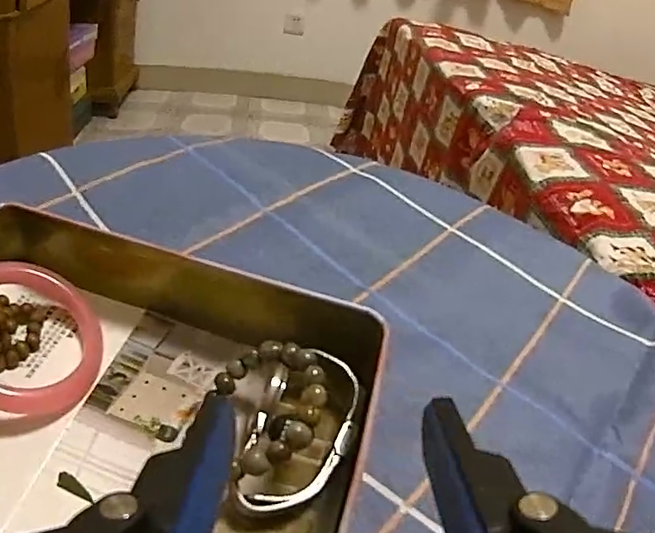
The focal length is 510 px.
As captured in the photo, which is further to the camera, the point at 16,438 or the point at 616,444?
the point at 616,444

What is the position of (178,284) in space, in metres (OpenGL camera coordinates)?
(-0.067, -0.008, -0.223)

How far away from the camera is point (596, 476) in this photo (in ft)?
0.676

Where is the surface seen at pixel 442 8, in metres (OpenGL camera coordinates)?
(0.512, 1.148, -2.015)

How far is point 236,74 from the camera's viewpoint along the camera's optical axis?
212.1cm

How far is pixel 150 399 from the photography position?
0.203m

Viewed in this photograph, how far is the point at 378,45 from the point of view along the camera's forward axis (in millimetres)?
1316

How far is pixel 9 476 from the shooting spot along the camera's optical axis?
158mm

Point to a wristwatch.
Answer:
(292, 467)

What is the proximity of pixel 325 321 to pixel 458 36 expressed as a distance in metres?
1.104

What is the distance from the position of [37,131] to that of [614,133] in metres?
1.260

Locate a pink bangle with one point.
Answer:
(19, 347)

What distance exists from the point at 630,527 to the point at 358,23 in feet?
7.227

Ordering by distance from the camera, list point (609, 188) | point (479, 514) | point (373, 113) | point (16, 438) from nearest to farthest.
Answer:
1. point (479, 514)
2. point (16, 438)
3. point (609, 188)
4. point (373, 113)

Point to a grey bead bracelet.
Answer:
[284, 372]

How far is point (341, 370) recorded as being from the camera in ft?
0.676

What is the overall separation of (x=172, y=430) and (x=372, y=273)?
15.2 cm

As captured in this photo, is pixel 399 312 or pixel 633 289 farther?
pixel 633 289

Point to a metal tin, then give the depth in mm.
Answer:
(172, 260), 214 mm

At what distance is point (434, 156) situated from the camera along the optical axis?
0.861 m

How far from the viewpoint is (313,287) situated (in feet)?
0.924
